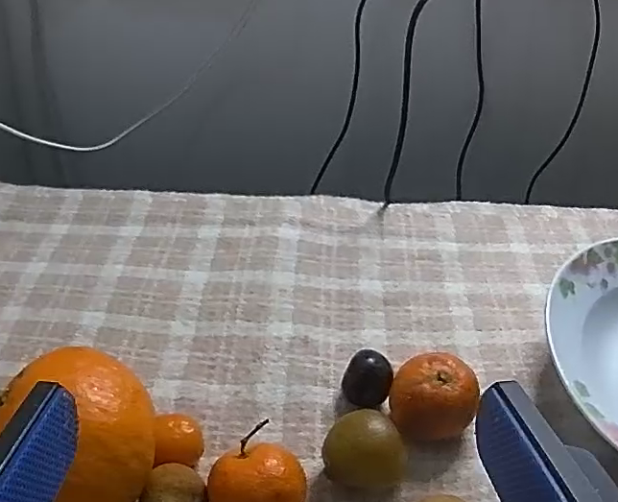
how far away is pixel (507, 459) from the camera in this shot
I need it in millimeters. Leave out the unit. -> 100
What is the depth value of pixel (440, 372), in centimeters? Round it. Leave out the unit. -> 24
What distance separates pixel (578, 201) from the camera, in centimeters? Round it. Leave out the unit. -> 55
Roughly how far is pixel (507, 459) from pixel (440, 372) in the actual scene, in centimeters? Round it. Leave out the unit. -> 14
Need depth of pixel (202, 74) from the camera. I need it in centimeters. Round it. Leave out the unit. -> 49
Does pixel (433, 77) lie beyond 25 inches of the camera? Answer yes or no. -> no
